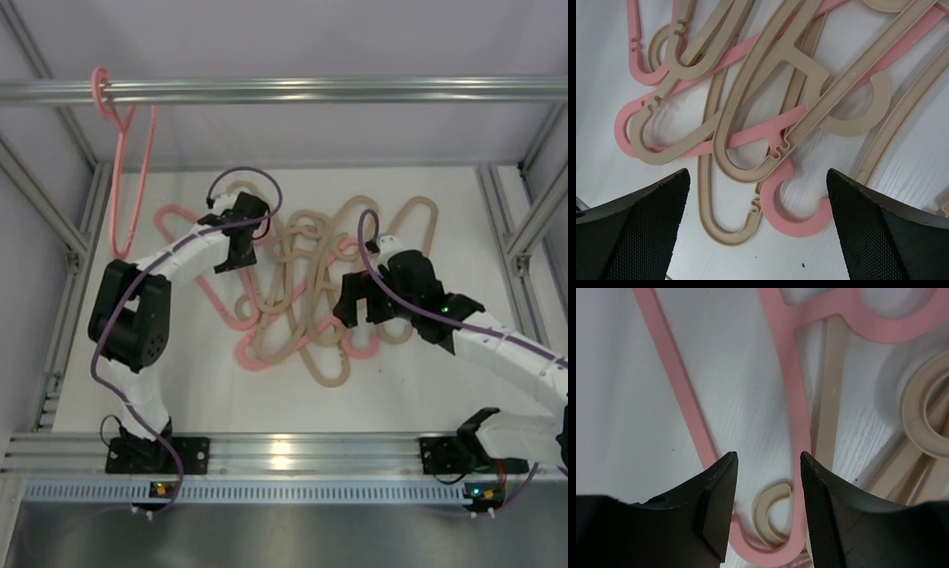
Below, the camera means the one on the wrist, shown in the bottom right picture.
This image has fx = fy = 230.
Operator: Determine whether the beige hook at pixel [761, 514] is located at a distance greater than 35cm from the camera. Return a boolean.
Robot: false
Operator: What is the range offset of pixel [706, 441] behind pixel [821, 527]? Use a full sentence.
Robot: Compared with pixel [821, 527], pixel [706, 441] is farther from the lens by 12.4cm.
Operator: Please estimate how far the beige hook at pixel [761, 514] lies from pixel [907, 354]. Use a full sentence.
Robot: The segment joining the beige hook at pixel [761, 514] and pixel [907, 354] has a length of 18.8cm.
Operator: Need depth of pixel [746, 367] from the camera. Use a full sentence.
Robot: Pixel [746, 367] is at a depth of 19.3cm.
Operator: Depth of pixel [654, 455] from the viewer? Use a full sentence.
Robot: Pixel [654, 455] is at a depth of 22.8cm.
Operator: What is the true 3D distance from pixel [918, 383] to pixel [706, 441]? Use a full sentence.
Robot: The direct distance between pixel [918, 383] and pixel [706, 441] works out to 17.6cm.
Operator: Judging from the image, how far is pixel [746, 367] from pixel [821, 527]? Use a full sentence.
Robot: The distance separating pixel [746, 367] and pixel [821, 527] is roughly 14.4cm.
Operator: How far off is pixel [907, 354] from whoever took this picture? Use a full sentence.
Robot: The distance between the camera and pixel [907, 354] comes out to 17.1cm.
